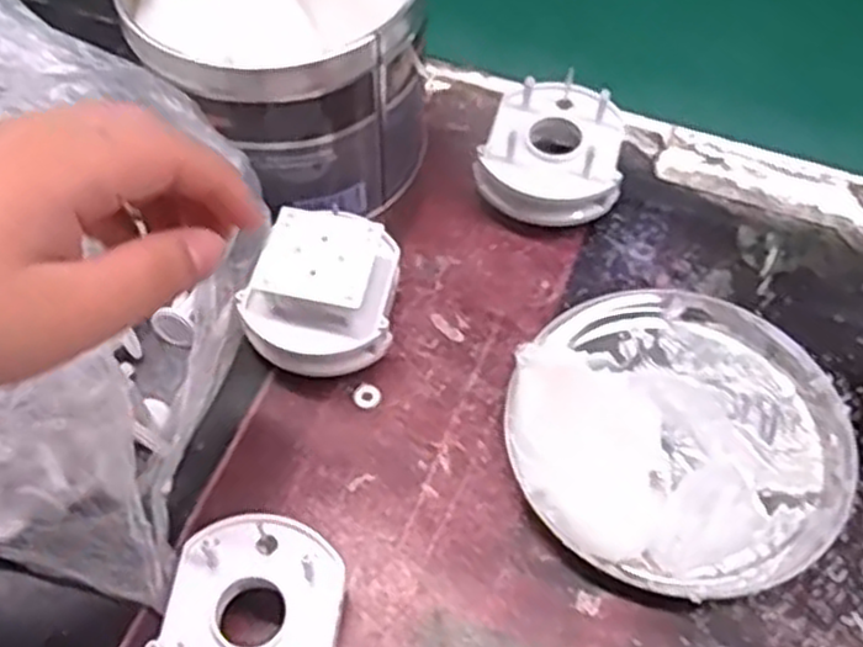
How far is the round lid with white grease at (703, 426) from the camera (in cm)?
34.7
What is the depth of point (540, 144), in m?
0.39
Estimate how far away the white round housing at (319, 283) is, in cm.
37.1
